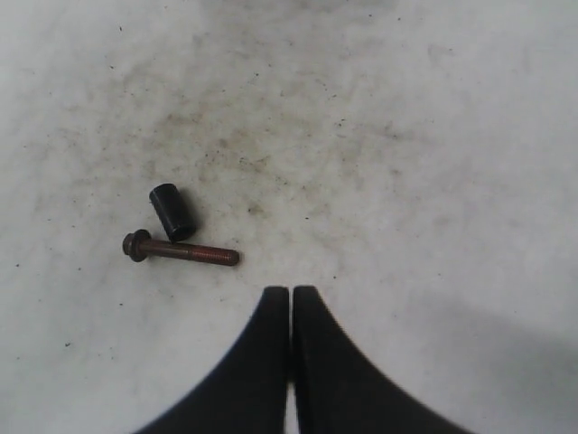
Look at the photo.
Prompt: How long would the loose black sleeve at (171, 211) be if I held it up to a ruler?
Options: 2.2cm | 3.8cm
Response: 3.8cm

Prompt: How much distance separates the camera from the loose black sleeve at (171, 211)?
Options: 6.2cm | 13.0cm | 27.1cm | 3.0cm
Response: 27.1cm

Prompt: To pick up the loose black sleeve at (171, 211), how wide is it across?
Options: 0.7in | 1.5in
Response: 0.7in

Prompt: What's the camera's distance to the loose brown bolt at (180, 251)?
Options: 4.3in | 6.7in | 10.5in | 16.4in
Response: 10.5in

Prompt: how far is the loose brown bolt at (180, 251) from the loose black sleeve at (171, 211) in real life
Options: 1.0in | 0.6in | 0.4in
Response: 1.0in

